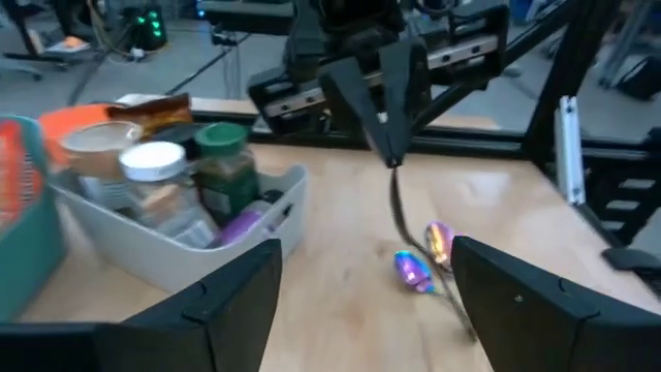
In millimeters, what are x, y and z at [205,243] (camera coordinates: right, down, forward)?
(-98, 41, 256)

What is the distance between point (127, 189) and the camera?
26.5cm

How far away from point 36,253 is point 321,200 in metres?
0.27

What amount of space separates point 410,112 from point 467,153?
340mm

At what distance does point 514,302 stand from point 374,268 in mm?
256

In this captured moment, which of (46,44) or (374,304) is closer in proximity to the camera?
(374,304)

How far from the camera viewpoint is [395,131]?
0.19m

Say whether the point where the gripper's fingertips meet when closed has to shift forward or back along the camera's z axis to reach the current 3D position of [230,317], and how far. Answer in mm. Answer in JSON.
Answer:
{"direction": "back", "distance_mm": 41}

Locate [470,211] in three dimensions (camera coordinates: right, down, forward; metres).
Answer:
(0.168, 0.026, 0.409)

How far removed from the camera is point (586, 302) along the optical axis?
0.205 ft

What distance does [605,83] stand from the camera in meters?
3.64

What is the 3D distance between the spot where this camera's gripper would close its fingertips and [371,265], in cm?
22.7

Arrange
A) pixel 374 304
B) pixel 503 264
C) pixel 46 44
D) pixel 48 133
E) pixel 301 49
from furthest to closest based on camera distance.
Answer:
1. pixel 46 44
2. pixel 48 133
3. pixel 374 304
4. pixel 301 49
5. pixel 503 264

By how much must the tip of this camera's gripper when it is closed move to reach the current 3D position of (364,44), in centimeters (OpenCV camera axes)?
(1.0, -11.5, 11.3)

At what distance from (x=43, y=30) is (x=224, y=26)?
4.07 m

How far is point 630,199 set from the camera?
0.55 m

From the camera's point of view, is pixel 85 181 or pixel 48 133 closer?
pixel 85 181

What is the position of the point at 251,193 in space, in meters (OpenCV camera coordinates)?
(-0.079, 0.004, 0.326)

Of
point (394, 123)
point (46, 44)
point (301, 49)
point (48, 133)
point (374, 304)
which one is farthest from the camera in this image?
point (46, 44)

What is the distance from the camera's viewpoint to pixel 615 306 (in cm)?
6.1

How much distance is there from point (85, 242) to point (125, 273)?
69 millimetres

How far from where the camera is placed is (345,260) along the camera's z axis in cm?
33.2

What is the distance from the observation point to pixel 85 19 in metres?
3.62

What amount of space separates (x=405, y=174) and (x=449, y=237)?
0.16 metres

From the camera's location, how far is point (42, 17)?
360.1cm

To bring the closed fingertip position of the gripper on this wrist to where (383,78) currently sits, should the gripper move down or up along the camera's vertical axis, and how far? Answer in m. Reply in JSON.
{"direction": "up", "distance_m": 0.089}

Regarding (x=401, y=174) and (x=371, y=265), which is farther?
(x=401, y=174)
